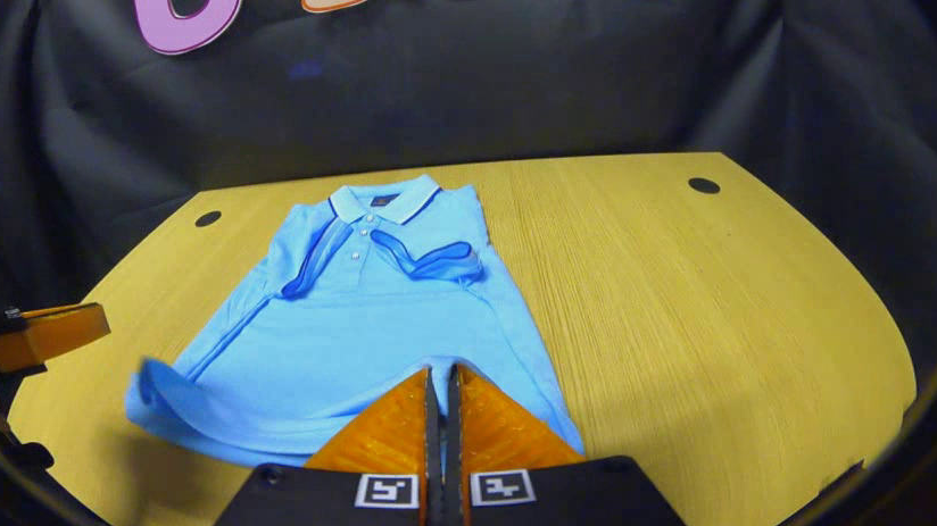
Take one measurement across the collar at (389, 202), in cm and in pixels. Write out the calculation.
Real size ~ 14.7 cm
Opposite edges: (335, 210), (434, 196)
Apparent size = sqrt((434 - 335)**2 + (210 - 196)**2) = 100 px
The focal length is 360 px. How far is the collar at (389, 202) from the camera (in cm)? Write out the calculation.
Depth = focal length * real size / apparent size = 360 * 14.7 / 100 = 52.9 cm
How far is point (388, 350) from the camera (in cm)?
28.9
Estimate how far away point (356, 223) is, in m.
0.480
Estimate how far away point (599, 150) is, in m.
0.602
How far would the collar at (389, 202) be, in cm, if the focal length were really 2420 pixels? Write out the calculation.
Depth = focal length * real size / apparent size = 2420 * 14.7 / 100 = 355.7 cm
